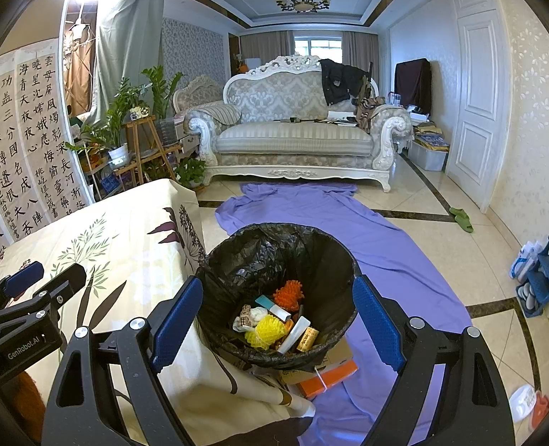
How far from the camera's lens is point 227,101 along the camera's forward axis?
2168 mm

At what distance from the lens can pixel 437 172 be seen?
205.3 cm

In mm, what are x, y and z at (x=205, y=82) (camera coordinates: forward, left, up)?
(3264, 1272, 2543)

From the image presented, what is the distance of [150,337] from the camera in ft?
0.209

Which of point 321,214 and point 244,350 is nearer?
point 244,350

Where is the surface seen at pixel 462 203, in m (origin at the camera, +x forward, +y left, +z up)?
(1.480, -1.747, 0.181)

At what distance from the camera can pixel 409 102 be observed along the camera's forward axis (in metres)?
2.539

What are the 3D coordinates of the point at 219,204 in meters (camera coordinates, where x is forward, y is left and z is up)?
(1.640, 0.423, 0.144)

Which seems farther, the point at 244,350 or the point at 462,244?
the point at 462,244

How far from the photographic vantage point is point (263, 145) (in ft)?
5.352

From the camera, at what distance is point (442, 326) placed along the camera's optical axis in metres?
0.671

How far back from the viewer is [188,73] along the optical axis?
287.8 cm

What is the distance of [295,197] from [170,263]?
1398mm

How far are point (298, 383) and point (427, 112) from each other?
131.51 inches

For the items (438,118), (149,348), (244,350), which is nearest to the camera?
(149,348)

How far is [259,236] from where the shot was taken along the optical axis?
0.435m

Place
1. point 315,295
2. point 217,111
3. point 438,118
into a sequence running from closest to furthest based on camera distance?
point 315,295, point 217,111, point 438,118

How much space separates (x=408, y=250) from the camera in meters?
1.083

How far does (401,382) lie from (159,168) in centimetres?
174.5

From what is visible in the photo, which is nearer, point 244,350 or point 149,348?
point 149,348

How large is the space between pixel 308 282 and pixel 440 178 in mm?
2404

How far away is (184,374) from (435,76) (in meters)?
3.514

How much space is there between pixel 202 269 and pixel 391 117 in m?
1.661
